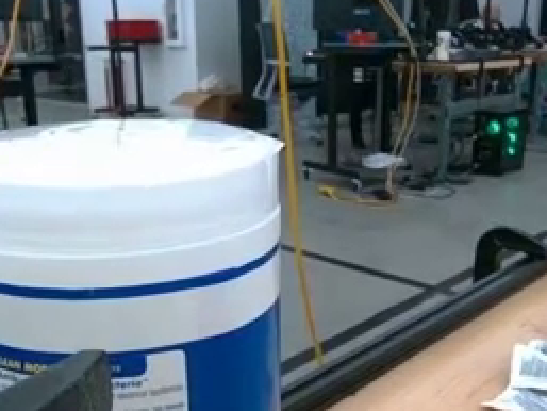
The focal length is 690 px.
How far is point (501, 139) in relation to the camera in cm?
493.2

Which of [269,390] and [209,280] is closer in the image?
[209,280]

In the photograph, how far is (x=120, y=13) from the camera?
614.6cm

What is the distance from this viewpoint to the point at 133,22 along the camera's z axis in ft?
19.663

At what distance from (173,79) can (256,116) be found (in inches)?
31.81

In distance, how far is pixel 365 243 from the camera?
11.386 ft

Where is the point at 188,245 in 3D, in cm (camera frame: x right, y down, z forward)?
(-2.3, 1.1, 18.4)

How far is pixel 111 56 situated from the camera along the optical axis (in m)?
5.811

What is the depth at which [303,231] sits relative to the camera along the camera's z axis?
3.695 metres

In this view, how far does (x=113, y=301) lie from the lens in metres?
0.180

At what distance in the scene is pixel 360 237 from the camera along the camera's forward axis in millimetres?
3552

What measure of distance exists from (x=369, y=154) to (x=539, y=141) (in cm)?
183.3

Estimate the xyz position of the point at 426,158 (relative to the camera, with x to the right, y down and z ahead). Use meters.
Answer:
(1.073, -0.322, 4.843)

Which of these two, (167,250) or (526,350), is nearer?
(167,250)

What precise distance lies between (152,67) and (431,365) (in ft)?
19.842

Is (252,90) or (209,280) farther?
(252,90)

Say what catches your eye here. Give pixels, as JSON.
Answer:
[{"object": "white bottle", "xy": [122, 352]}]
